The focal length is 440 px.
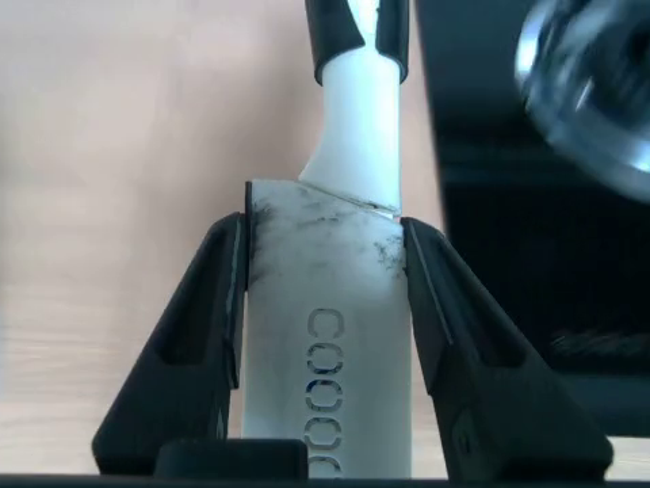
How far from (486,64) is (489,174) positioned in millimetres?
87

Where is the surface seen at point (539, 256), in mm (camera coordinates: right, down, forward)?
(132, 8, 283)

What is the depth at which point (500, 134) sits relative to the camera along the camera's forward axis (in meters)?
0.308

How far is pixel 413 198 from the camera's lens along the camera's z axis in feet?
0.955

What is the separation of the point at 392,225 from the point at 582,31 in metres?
0.277

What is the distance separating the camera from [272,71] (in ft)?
1.054

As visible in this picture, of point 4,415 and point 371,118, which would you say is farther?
point 4,415

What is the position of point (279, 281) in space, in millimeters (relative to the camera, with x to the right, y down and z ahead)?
(-14, 11, 134)

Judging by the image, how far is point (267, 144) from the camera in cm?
29.3

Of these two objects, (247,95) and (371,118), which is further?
(247,95)

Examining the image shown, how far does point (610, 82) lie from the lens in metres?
0.310

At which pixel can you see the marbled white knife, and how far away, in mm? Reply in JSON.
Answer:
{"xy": [355, 122], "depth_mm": 153}

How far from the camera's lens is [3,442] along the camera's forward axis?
236mm

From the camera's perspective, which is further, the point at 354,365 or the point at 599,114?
the point at 599,114

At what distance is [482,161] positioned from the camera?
301mm

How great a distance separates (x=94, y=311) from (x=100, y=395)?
0.050m

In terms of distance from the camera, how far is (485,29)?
0.334m

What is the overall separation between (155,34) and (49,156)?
0.413 feet
